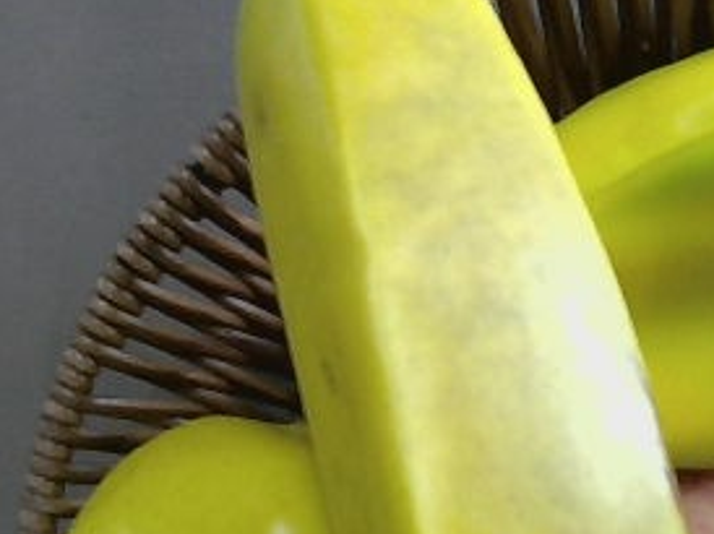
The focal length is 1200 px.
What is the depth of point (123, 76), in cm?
25.4
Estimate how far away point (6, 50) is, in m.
0.258
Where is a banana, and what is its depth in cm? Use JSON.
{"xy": [509, 532], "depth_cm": 13.6}
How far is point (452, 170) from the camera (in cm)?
15.0
